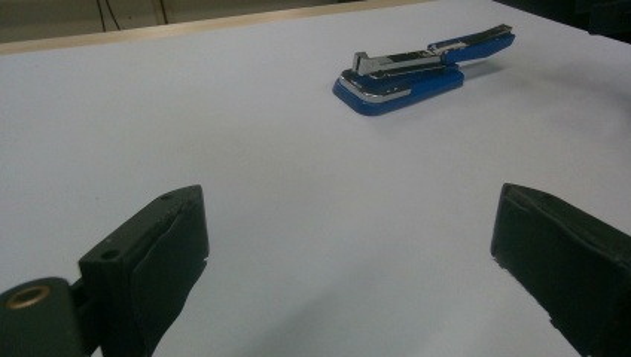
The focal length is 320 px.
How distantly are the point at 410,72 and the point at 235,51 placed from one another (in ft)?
0.600

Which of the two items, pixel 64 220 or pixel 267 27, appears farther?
pixel 267 27

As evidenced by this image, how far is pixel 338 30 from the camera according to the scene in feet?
1.345

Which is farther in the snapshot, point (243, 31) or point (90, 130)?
point (243, 31)

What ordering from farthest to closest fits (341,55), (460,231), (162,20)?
(162,20) > (341,55) > (460,231)

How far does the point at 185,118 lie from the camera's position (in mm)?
250

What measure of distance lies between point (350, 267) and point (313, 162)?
82 millimetres

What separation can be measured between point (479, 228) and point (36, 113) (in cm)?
32.0

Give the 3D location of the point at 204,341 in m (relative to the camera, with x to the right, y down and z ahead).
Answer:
(-0.047, 0.069, 0.137)

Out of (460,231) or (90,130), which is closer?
(460,231)

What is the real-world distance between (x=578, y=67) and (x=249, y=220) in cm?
43.7

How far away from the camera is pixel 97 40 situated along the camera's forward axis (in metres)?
0.389

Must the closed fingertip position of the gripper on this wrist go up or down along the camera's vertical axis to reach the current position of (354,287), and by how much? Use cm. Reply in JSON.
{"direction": "down", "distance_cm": 4.6}

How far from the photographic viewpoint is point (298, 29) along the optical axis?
401 millimetres

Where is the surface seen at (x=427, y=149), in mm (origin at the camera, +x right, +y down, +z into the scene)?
(85, -22, 245)

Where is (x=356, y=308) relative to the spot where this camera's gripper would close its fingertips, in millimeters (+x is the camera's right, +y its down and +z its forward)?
(10, 54, 39)

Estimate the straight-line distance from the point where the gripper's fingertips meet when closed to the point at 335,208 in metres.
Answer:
0.083

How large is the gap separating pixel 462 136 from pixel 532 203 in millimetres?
199

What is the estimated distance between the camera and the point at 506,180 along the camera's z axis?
0.744 ft

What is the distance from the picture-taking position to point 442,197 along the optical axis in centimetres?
21.0

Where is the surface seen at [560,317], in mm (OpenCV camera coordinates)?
(54, 31, 71)

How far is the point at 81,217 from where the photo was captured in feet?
0.579

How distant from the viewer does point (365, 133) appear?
254mm

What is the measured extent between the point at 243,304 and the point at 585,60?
0.496 m

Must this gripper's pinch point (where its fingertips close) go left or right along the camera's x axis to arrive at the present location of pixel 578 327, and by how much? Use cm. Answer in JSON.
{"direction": "right", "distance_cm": 4.5}

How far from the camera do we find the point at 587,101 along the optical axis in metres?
0.324

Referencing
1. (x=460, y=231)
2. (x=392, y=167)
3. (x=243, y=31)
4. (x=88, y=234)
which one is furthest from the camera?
(x=243, y=31)
